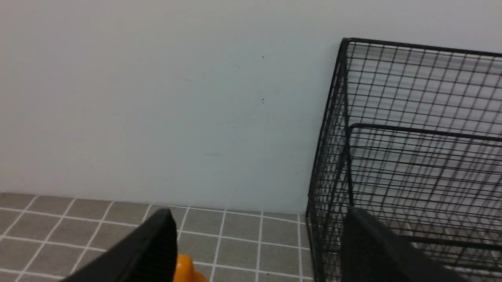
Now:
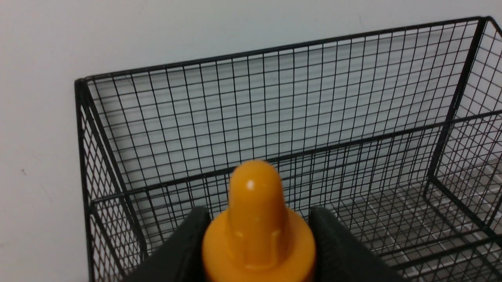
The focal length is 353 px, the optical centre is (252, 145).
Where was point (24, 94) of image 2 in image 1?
[306, 38]
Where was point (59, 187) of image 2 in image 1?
[284, 120]
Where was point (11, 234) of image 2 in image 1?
[229, 146]
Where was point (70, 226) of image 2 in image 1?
[270, 156]
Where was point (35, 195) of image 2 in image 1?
[264, 121]
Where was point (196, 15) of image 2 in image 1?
[459, 10]
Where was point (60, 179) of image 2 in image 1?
[288, 114]
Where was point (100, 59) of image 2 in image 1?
[370, 26]
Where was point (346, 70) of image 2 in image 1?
out of view
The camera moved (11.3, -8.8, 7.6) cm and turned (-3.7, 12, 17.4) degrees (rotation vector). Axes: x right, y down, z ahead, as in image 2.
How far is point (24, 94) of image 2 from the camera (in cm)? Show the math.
In image 1: (306, 38)
Lens distortion: small
Without the rotation = (306, 38) rotated by (3.7, -12, -17.4) degrees = (194, 13)
Parallax in x = 194 - 24 = 170 px
Pixels from centre = 194 - 252 = -58 px
Depth = (focal length * move right - pixels from centre * move ahead) / parallax = (353 * 11.3 - (-58) * 7.6) / 170 = (3988.9 - (-440.8)) / 170 = 4429.7 / 170 = 26.1 cm
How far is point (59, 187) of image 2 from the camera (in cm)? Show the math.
In image 1: (284, 120)
Lens distortion: small
Without the rotation = (284, 120) rotated by (3.7, -12, -17.4) degrees = (198, 100)
Parallax in x = 198 - 59 = 139 px
Pixels from centre = 198 - 252 = -54 px
Depth = (focal length * move right - pixels from centre * move ahead) / parallax = (353 * 11.3 - (-54) * 7.6) / 139 = (3988.9 - (-410.4)) / 139 = 4399.3 / 139 = 31.6 cm
